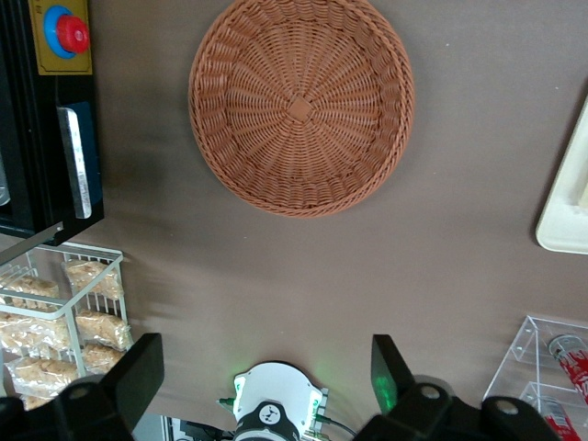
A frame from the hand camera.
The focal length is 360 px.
Prompt: what depth is the basket @ (301, 103) at
Response: ~49.1 cm.

Prompt: I'm wondering how far the basket @ (301, 103) is from the spot at pixel (209, 83).
Response: ~12.8 cm.

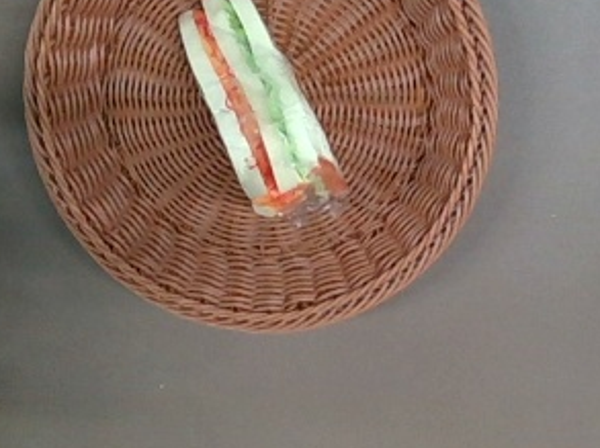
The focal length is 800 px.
Prompt: what depth is the basket @ (101, 181) at
Response: ~54.2 cm.

Prompt: I'm wondering how far the basket @ (101, 181) is from the sandwich @ (261, 105).
Response: ~15.0 cm.

